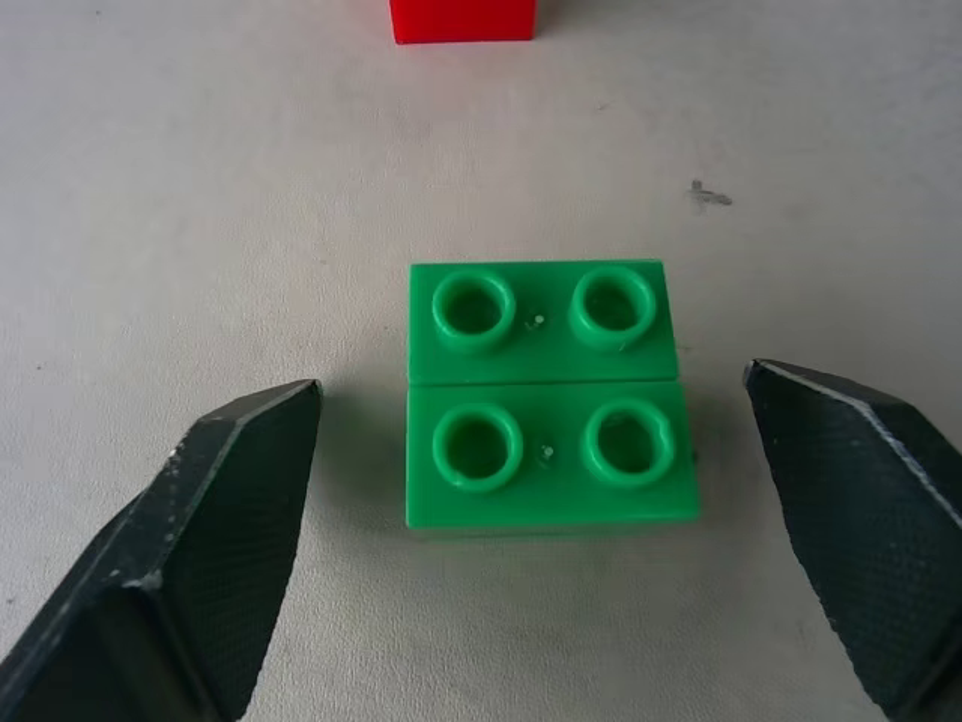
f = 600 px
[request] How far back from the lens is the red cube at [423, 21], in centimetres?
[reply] 12.5cm
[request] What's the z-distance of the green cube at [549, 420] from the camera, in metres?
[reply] 0.077m
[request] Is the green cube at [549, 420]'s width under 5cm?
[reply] yes
